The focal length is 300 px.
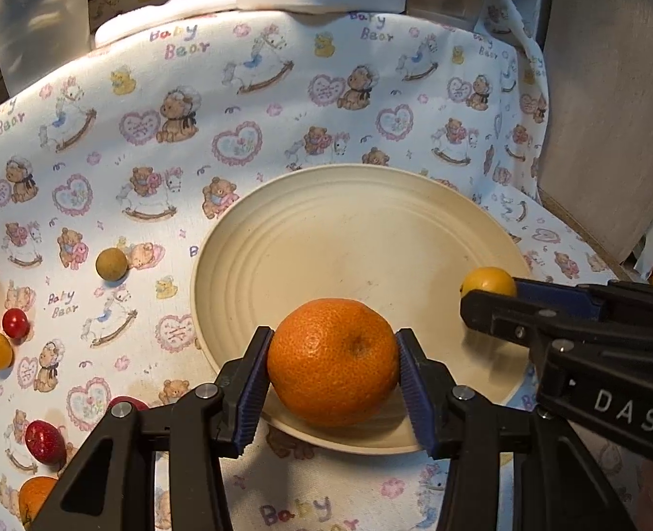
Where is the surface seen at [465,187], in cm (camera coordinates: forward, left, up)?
(26.2, -13.5, 7.5)

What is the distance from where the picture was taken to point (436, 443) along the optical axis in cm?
6.4

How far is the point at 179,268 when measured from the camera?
0.19 metres

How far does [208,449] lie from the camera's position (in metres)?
0.06

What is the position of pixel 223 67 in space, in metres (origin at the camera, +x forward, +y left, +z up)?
(0.148, 0.065, 0.122)

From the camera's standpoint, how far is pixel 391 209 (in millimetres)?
215

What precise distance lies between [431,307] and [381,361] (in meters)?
0.08

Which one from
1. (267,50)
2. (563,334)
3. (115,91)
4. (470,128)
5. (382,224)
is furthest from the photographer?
(470,128)

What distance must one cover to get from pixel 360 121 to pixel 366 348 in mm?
189

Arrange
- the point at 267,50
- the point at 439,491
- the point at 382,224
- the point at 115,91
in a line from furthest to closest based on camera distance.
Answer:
1. the point at 382,224
2. the point at 267,50
3. the point at 115,91
4. the point at 439,491

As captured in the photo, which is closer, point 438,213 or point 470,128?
point 438,213

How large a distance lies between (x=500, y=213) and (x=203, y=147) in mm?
300

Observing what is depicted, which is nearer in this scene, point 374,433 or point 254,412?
point 254,412

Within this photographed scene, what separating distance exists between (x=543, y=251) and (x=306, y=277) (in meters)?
0.22

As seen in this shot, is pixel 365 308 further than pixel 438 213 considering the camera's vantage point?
No

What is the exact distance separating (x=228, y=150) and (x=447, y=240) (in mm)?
169

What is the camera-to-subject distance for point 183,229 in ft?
0.67

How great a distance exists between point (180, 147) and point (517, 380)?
9.43 inches

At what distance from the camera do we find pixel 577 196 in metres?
0.25

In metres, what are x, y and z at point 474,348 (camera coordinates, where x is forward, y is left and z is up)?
(0.146, -0.081, -0.046)

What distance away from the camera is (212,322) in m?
0.14

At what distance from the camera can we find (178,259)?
0.19 meters

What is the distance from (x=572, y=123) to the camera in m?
0.22
